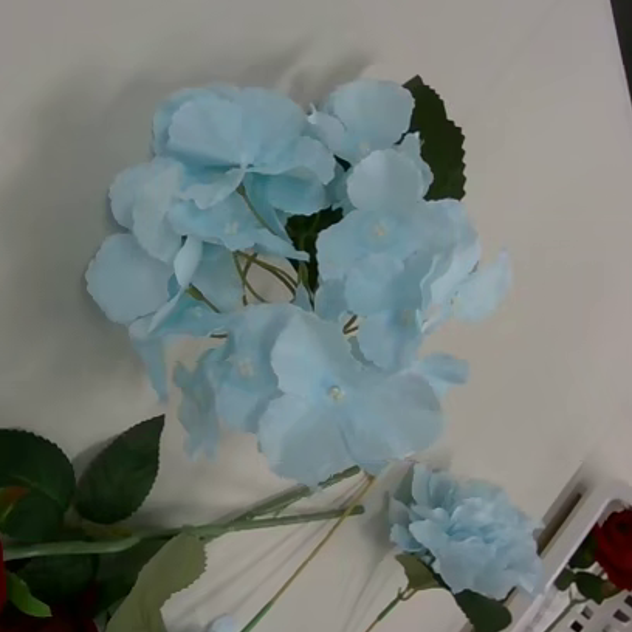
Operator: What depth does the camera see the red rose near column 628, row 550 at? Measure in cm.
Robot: 66.9
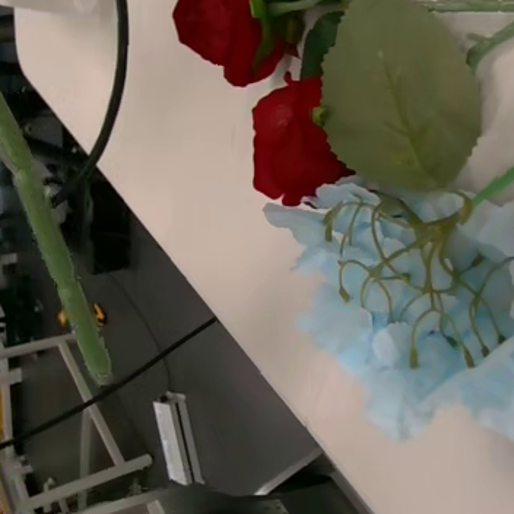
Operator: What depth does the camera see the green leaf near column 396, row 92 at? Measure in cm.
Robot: 30.1
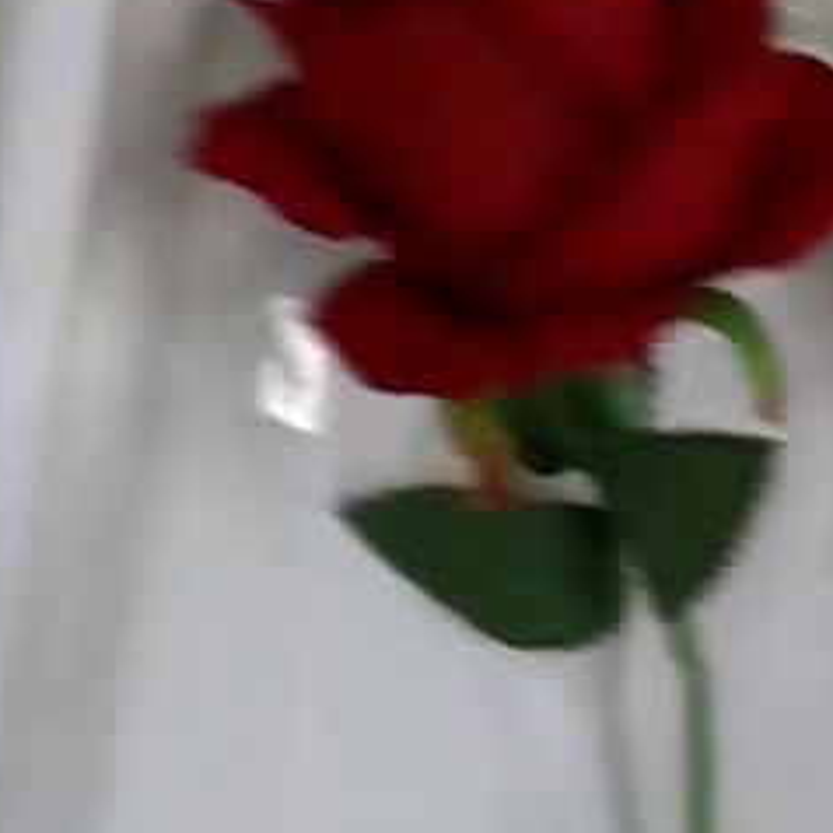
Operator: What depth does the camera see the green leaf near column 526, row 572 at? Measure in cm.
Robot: 24.8
